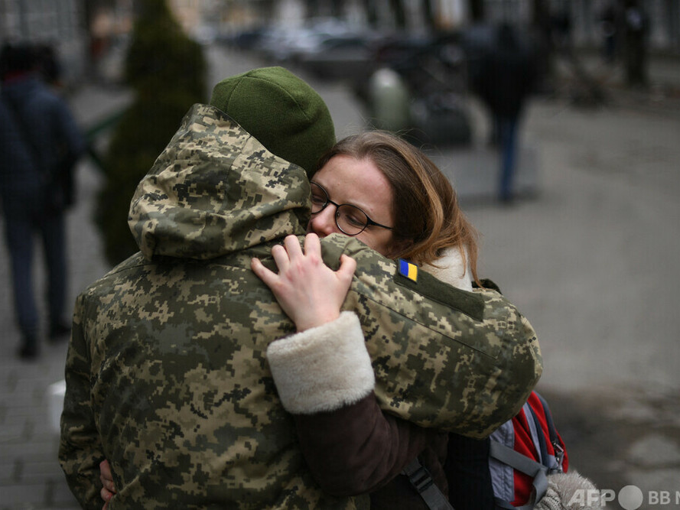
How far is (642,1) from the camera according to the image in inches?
874

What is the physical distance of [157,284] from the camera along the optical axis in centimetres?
145

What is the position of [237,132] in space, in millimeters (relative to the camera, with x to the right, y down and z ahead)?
(-199, -238, 1483)

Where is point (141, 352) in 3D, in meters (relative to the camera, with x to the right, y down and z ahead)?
(-0.37, 0.18, 1.41)

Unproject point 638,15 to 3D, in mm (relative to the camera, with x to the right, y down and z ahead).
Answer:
(6583, -5284, 16874)

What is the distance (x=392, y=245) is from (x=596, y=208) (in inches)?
305

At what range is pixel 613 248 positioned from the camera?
7285mm

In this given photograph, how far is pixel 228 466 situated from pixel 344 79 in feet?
90.3

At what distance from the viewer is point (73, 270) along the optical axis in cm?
724

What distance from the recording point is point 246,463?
1.36 meters

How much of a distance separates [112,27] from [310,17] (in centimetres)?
4289

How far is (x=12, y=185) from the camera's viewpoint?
17.2ft

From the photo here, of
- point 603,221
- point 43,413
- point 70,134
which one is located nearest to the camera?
point 43,413

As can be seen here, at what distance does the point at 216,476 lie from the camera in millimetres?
1361

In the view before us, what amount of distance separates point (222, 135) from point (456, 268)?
602 millimetres

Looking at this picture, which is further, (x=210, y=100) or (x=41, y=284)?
(x=41, y=284)

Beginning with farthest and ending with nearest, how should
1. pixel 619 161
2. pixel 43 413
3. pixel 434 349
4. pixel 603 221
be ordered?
pixel 619 161
pixel 603 221
pixel 43 413
pixel 434 349

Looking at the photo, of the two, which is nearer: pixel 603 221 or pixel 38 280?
pixel 38 280

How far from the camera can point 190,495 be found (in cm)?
138

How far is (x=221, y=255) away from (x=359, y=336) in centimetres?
30

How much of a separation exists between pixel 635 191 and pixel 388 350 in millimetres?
8973

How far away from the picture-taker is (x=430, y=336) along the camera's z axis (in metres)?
1.39

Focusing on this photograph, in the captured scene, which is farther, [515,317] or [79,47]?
[79,47]
